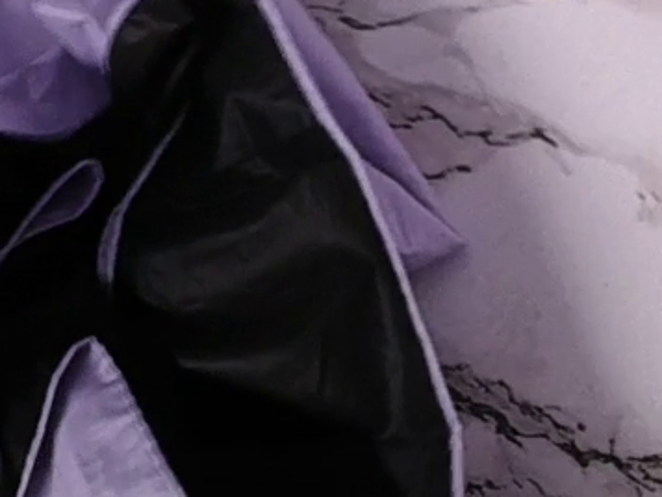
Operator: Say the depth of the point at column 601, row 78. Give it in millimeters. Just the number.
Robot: 109
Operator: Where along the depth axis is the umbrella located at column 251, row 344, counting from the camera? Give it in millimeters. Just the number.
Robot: 110
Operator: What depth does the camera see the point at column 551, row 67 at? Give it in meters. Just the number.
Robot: 0.114
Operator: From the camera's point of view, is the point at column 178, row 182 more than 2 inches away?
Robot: yes
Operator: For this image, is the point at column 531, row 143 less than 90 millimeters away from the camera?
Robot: no
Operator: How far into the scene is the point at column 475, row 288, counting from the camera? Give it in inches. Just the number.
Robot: 4.5
